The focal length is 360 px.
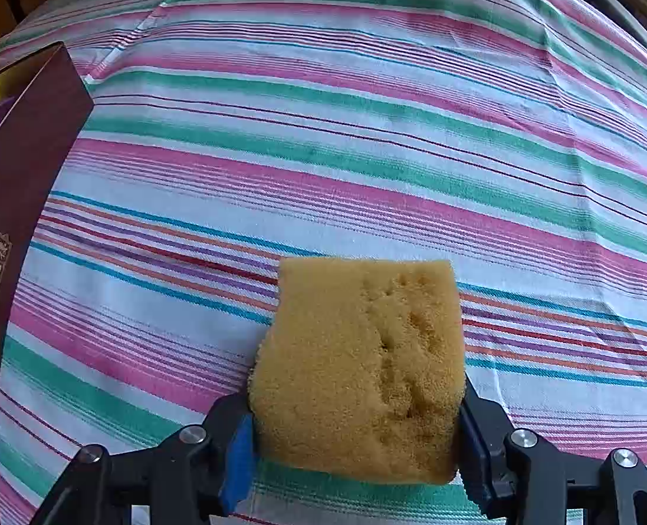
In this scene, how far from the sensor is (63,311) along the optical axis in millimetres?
128

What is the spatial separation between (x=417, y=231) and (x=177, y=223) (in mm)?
103

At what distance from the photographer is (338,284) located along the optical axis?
105 mm

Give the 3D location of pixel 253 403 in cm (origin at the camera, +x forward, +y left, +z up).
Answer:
(9.1, 1.9, -3.8)

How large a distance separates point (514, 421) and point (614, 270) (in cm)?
9.9

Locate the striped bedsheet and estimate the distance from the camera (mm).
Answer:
(418, 106), 185 mm

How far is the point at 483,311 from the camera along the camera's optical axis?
0.132 m

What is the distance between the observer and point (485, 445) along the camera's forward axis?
0.234 feet

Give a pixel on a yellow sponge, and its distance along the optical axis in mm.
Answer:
(362, 366), 93 mm

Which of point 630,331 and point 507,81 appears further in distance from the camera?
point 507,81

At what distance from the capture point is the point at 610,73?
0.218 metres

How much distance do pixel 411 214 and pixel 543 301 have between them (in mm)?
69

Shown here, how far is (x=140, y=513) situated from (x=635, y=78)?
47.1cm

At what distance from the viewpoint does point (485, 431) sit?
3.02 inches

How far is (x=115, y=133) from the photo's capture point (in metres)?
0.176

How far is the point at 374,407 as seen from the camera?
88mm

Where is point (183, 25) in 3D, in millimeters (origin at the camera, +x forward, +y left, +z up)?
(234, 119, 192)

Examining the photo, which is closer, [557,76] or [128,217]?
[128,217]

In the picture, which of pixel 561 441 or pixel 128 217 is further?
pixel 128 217
